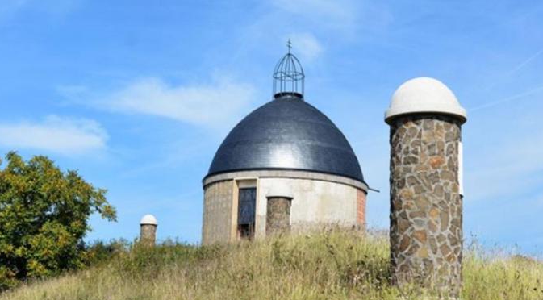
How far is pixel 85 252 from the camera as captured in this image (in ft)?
81.8

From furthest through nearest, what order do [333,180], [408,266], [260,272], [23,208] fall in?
[333,180], [23,208], [260,272], [408,266]

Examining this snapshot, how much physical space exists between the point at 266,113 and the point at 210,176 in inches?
151

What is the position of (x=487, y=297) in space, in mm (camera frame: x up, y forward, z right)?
(-2211, 10435, 3246)

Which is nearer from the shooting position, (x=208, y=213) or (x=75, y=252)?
(x=75, y=252)

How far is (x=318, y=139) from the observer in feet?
101

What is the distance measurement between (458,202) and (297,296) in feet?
10.6

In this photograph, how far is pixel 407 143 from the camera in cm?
1119

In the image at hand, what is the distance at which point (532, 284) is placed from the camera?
11.3 m

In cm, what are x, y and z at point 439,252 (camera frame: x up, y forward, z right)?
(-157, 1061, 256)

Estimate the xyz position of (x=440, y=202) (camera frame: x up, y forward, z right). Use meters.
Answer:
(-0.81, 10.82, 2.63)

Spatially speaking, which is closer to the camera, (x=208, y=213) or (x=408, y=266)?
(x=408, y=266)

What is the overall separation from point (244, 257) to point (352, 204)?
1614 cm

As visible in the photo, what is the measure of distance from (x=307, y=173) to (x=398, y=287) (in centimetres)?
1876

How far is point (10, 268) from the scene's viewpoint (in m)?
24.1

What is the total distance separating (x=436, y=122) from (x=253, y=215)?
19123 millimetres

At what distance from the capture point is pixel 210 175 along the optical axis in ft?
102

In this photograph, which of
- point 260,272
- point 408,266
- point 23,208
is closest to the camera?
point 408,266

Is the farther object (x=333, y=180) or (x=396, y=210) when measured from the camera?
(x=333, y=180)

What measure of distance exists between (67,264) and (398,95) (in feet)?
54.9

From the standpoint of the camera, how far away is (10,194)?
24.0 metres

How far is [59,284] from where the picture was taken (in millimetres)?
18431

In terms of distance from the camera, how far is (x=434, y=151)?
11.0m
